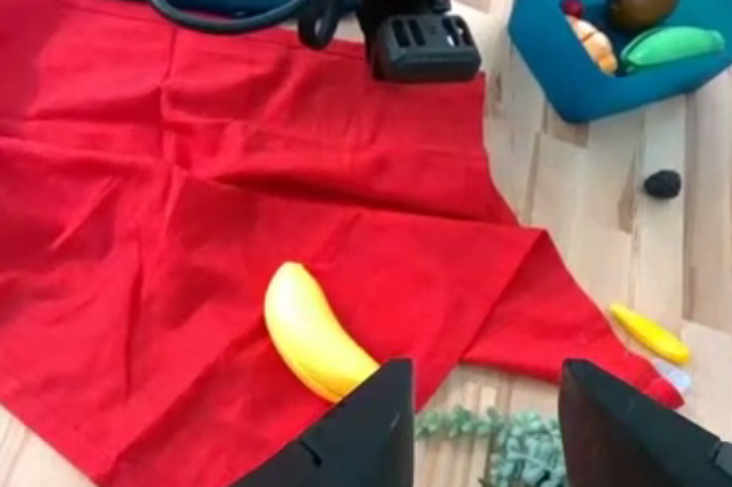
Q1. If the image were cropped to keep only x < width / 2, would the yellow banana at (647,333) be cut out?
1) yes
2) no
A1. 1

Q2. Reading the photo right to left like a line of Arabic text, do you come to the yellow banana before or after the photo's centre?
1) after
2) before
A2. 2

